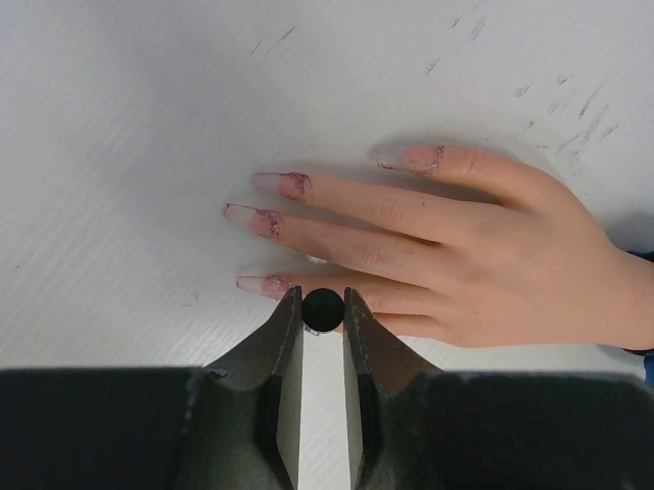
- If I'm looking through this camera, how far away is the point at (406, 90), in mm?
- Somewhere near 172mm.
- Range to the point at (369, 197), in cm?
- The depth is 15.9cm.
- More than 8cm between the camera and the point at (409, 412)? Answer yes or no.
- no
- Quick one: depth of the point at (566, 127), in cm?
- Maybe 19.4cm.
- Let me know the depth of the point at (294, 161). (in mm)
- I'd estimate 170mm.
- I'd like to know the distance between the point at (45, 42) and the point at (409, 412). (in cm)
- My estimate is 17.1cm.
